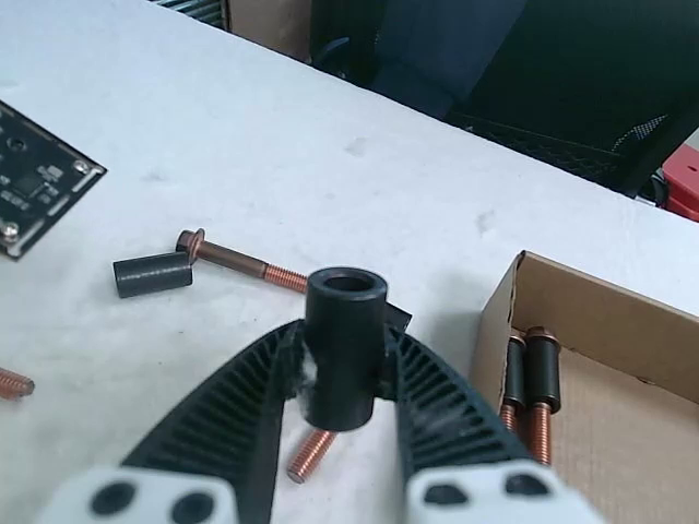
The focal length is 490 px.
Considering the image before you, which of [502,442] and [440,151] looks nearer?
[502,442]

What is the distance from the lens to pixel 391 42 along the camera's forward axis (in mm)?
558

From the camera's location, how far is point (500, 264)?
318mm

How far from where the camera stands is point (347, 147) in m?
0.370

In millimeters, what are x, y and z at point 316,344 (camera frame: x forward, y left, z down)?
(121, 11, 20)

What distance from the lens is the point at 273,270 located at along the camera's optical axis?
0.260 meters

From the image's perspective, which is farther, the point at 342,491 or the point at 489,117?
the point at 489,117

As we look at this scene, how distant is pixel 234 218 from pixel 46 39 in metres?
0.256

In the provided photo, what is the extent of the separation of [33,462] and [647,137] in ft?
2.380

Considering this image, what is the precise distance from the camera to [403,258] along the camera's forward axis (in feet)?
0.984

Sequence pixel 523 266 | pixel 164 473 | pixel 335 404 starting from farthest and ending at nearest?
pixel 523 266 > pixel 335 404 > pixel 164 473

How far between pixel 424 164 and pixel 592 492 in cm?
24.6

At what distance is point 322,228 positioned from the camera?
0.301m

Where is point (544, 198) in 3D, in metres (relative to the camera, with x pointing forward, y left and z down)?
(0.386, -0.145, -0.050)

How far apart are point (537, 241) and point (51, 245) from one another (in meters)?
0.295

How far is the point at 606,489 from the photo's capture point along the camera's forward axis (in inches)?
8.75

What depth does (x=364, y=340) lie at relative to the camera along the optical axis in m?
0.119

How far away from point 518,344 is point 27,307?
0.775ft

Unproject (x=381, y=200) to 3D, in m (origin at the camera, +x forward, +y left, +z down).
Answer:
(0.335, -0.015, -0.042)

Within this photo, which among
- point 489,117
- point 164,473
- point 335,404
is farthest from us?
point 489,117

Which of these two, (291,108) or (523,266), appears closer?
(523,266)

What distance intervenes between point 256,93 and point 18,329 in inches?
10.09

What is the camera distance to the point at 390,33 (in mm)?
553
